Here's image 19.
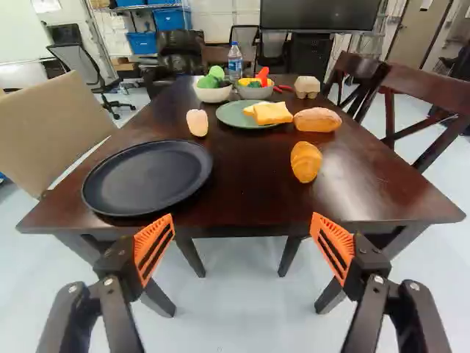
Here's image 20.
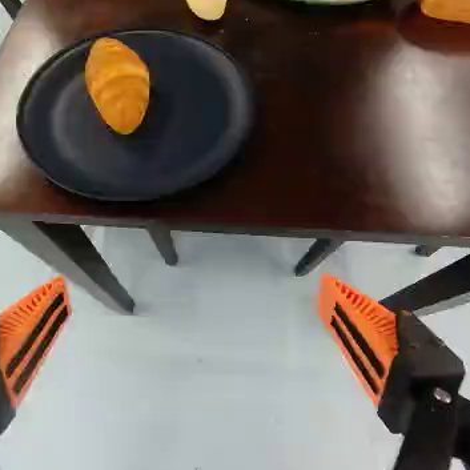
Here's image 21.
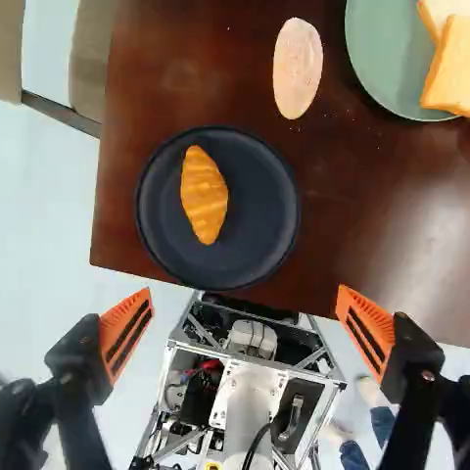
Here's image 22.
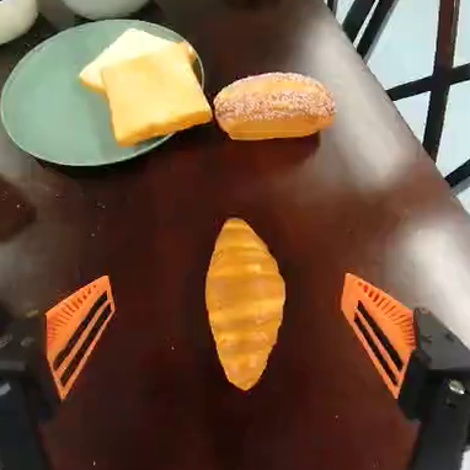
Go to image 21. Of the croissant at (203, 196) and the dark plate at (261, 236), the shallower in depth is the croissant.
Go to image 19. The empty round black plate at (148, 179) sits 364mm from the camera.
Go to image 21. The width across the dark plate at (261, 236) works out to 254mm.
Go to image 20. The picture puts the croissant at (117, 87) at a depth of 318mm.
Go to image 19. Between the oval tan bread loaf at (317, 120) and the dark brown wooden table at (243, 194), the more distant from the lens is the oval tan bread loaf.
